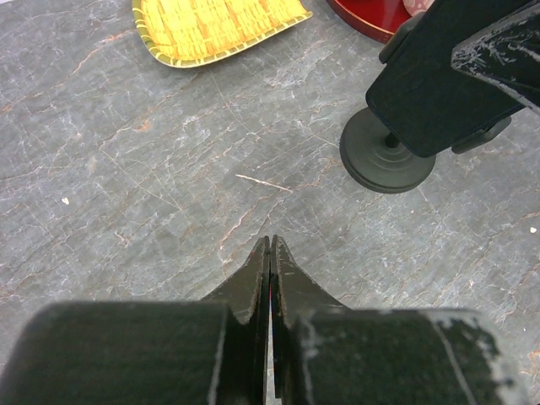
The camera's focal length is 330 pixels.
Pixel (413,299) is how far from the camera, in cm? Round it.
About 35 centimeters.
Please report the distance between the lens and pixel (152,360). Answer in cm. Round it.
About 3 centimeters.
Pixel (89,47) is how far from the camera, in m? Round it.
About 0.44 meters.
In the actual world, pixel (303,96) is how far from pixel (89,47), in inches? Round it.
About 12 inches.
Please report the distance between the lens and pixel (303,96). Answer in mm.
About 420 millimeters.
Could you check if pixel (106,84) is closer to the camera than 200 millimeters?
No.
